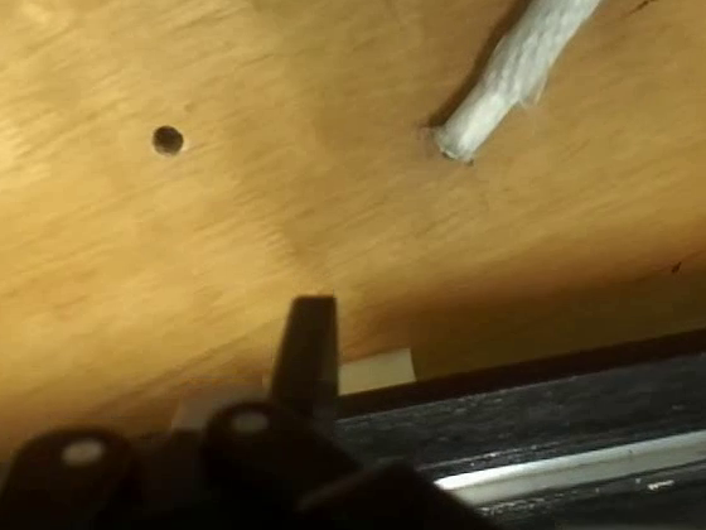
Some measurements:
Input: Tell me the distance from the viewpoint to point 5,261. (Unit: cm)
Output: approximately 30.7 cm
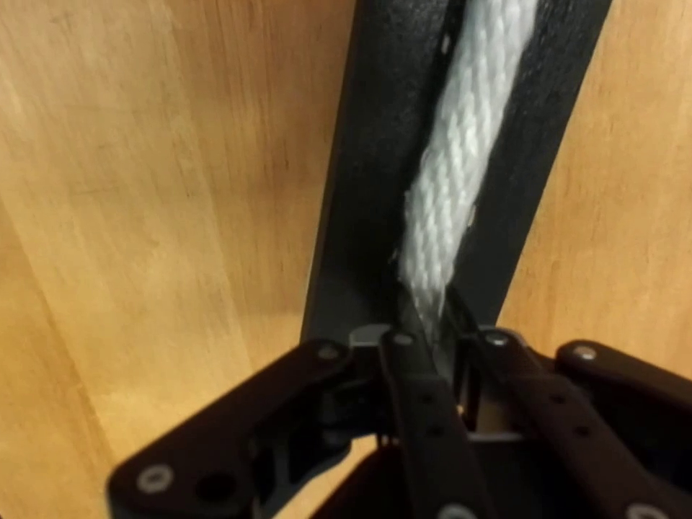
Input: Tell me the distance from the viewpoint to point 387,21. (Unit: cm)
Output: approximately 13.8 cm
